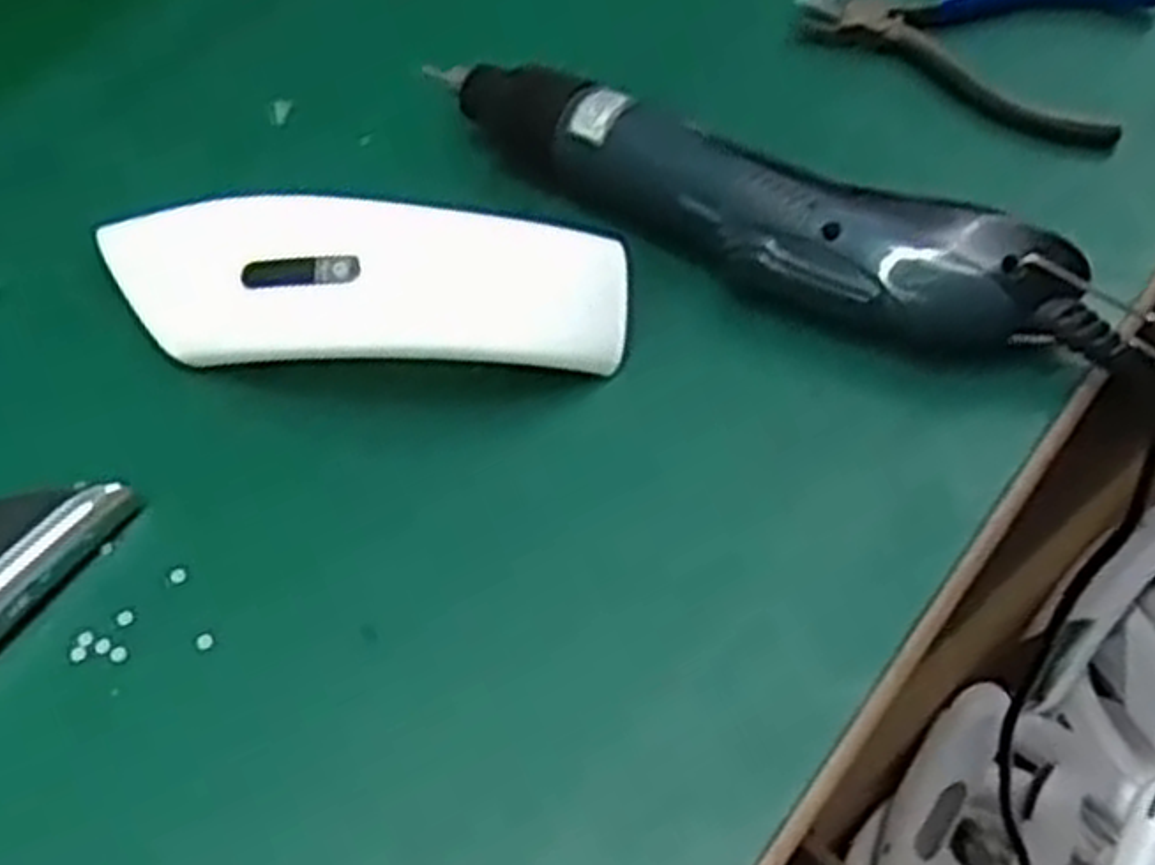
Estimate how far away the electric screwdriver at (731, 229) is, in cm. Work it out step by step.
Opposite edges: (470, 118), (1110, 326)
Physical span parallel to the image plane ≈ 21.1 cm
Span in pixels = sqrt((1110 - 470)^2 + (326 - 118)^2) = 673 px
Focal length ≈ 1350 px
Distance from the camera = focal length * physical span / span in pixels = 1350 * 21.1 / 673 = 42.3 cm
